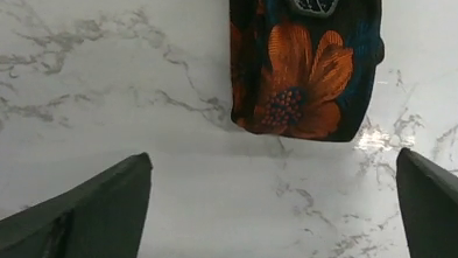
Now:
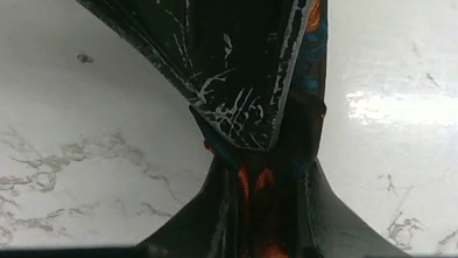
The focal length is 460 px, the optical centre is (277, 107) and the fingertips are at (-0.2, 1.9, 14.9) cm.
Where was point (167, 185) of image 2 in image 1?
[186, 71]
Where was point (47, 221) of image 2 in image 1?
[47, 109]
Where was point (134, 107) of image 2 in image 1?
out of view
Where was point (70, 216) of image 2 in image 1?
[75, 104]
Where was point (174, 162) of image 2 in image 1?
[196, 46]
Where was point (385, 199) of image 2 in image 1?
[393, 94]
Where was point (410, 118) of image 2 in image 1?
[420, 15]
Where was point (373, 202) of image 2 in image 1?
[383, 97]
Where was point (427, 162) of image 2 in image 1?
[431, 60]
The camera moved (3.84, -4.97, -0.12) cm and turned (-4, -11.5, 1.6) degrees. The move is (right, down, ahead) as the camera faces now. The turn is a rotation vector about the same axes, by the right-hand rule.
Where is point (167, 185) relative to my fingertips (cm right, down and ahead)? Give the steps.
Same point in image 1: (186, 71)
Lens distortion: small
Without the rotation = (186, 71) rotated by (4, 11.5, -1.6) degrees = (278, 41)
Shift in y = 41 - 185 = -144 px
Pixels from centre = 41 - 107 = -66 px
Depth = (focal length * move down - pixels from centre * move ahead) / shift = (460 * (-4.97) - (-66) * (-0.12)) / (-144) = (-2286.2 - 7.92) / (-144) = -2294.12 / (-144) = 15.9 cm
Right of the camera = (x - centre x) * depth / focal length = (167 - 277) * 15.9 / 460 = -3.8 cm
Down from the camera = (y - centre y) * depth / focal length = (185 - 107) * 15.9 / 460 = 2.7 cm
Offset = (right, down, depth) - fingertips = (-3.8, 2.7, 15.9) - (-0.2, 1.9, 14.9) = (-3.6, 0.8, 1.0) cm
Would the fingertips close on that exact spot? maybe
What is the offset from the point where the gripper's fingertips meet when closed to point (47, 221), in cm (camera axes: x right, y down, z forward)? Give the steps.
Same point in image 1: (47, 109)
Lens distortion: small
Without the rotation = (47, 109) rotated by (4, 11.5, -1.6) degrees = (153, 83)
Shift in y = 83 - 221 = -138 px
Pixels from centre = 83 - 107 = -24 px
Depth = (focal length * move down - pixels from centre * move ahead) / shift = (460 * (-4.97) - (-24) * (-0.12)) / (-138) = (-2286.2 - 2.88) / (-138) = -2289.08 / (-138) = 16.6 cm
Right of the camera = (x - centre x) * depth / focal length = (47 - 277) * 16.6 / 460 = -8.3 cm
Down from the camera = (y - centre y) * depth / focal length = (221 - 107) * 16.6 / 460 = 4.1 cm
Offset = (right, down, depth) - fingertips = (-8.3, 4.1, 16.6) - (-0.2, 1.9, 14.9) = (-8.1, 2.2, 1.7) cm
Would the fingertips close on that exact spot? no
